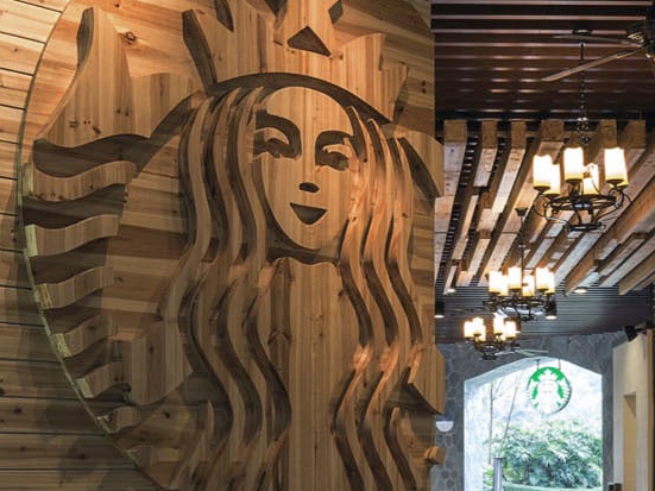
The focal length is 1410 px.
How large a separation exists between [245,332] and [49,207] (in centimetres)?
86

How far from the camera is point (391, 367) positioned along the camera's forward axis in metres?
5.41

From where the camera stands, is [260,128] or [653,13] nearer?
[260,128]

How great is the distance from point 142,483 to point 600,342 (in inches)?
813

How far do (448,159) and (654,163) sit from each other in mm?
1622

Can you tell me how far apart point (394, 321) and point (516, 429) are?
23083 millimetres

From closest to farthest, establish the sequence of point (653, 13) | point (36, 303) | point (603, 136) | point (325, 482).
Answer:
point (36, 303), point (325, 482), point (653, 13), point (603, 136)

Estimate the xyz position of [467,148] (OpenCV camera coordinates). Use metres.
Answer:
(1.10, -0.76, 11.09)

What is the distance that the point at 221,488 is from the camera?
473cm

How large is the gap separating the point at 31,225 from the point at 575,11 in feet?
17.5

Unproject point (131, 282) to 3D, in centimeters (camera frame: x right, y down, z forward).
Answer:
(-63, 12, 455)

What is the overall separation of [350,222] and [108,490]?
4.62ft

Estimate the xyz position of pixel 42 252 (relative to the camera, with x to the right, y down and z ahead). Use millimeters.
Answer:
(-867, 22, 4293)

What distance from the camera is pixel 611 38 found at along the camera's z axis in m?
9.27

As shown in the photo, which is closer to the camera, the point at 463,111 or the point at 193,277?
the point at 193,277

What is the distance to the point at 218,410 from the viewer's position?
4.77 meters

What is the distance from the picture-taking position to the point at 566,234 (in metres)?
14.1

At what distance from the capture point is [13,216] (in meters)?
4.29

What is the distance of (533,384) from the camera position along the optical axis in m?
27.6

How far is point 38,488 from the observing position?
14.1 feet

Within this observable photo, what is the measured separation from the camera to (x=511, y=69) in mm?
9872

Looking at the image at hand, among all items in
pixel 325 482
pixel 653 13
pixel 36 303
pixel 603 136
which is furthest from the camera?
pixel 603 136

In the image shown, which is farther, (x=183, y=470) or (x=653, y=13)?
(x=653, y=13)
